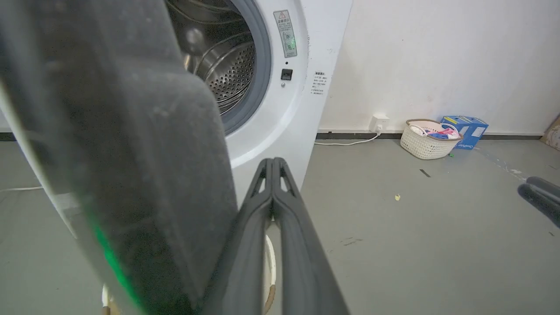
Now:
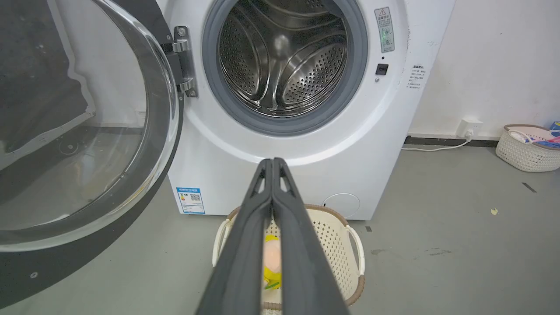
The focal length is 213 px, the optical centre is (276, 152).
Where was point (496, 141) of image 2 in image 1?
[400, 134]
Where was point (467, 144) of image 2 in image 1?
[377, 137]
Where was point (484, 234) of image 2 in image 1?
[389, 219]
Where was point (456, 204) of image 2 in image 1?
[367, 194]
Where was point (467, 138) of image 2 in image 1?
[377, 132]
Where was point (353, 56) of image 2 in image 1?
[256, 60]
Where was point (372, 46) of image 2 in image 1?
[275, 51]
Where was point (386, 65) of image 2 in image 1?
[290, 71]
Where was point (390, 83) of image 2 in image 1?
[295, 88]
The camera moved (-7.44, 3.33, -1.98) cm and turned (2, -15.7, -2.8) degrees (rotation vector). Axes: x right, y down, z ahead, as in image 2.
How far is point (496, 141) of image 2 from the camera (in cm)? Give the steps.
Match in image 1: (400, 134)
Lens distortion: too large to triangulate
Depth by eye: about 109.0 cm
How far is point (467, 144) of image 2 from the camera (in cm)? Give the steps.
Match in image 1: (377, 137)
Lens distortion: too large to triangulate
Depth by eye: about 111.1 cm
